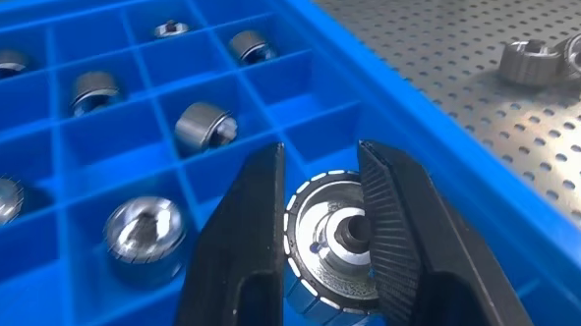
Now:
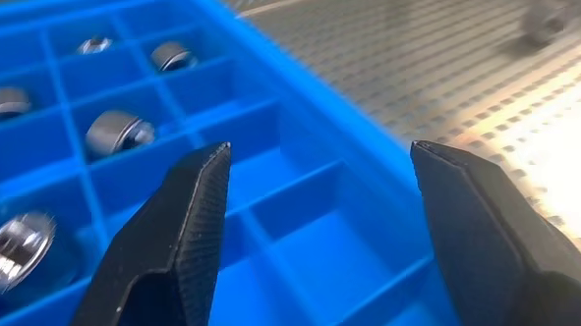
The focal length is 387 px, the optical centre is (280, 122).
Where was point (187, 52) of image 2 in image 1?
[266, 43]
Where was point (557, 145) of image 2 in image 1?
out of view
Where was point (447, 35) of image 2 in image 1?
[528, 32]
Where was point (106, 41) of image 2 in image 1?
[182, 26]
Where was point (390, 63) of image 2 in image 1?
[467, 60]
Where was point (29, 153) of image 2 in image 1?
[119, 139]
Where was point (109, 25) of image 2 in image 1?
[184, 8]
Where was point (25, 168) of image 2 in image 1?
[114, 152]
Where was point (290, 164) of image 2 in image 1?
hidden
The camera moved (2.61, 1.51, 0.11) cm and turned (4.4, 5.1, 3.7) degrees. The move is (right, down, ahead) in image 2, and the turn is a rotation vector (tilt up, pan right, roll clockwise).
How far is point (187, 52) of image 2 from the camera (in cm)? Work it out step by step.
Match in image 1: (266, 43)
Lens distortion: small
Without the rotation = (266, 43) rotated by (-4.4, -5.1, -3.7) degrees = (228, 75)
Shift in x = 228 - 187 = 41 px
Pixels from centre = 228 - 280 = -52 px
Depth = (focal length * move right - pixels from centre * move ahead) / shift = (387 * 2.61 - (-52) * 0.11) / 41 = (1010.07 - (-5.72)) / 41 = 1015.79 / 41 = 24.8 cm
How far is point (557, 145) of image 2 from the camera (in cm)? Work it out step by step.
Match in image 1: out of view, so can't triangulate
Estimated depth ~ 23.3 cm
